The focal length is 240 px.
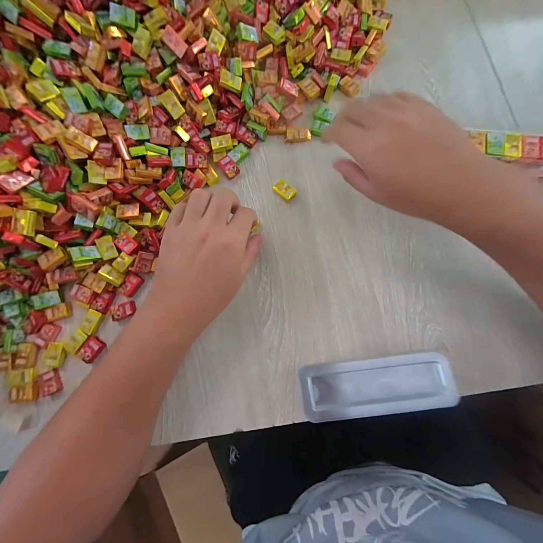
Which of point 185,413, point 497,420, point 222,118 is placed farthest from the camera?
point 497,420

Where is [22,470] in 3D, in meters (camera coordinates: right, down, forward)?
(-0.205, 0.165, 0.195)

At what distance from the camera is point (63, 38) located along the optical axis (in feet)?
0.903

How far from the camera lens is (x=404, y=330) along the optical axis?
10.30 inches

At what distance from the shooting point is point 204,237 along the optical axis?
21.3 centimetres

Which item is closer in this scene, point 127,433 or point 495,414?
point 127,433

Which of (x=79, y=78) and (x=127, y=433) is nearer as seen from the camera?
(x=127, y=433)

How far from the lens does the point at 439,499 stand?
9.67 inches

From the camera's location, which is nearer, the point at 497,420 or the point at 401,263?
the point at 401,263

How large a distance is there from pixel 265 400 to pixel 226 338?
7.9cm

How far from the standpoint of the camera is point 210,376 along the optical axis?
0.265 meters

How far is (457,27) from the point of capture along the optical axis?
332mm

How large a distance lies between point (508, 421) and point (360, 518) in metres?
0.327

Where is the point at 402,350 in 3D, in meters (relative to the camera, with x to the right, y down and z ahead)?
(0.142, 0.086, 0.257)

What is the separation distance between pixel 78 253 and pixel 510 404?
2.202ft

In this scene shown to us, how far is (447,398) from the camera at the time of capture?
0.695ft

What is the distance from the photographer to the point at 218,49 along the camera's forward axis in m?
0.292

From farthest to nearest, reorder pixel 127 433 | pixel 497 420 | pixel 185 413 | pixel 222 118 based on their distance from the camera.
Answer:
pixel 497 420
pixel 222 118
pixel 185 413
pixel 127 433

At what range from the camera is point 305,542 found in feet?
0.787

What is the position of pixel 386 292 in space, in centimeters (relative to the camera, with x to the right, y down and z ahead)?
(13.2, 2.4, 27.1)

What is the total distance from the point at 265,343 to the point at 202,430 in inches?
4.42

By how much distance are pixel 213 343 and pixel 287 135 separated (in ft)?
0.910

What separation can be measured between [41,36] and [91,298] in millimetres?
301
